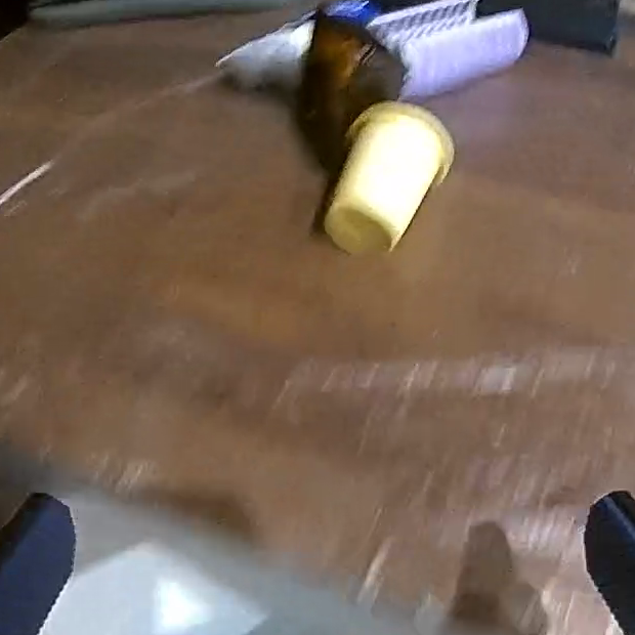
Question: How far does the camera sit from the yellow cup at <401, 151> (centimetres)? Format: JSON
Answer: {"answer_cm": 19.8}

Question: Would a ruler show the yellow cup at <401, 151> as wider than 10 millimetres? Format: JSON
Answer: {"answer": true}

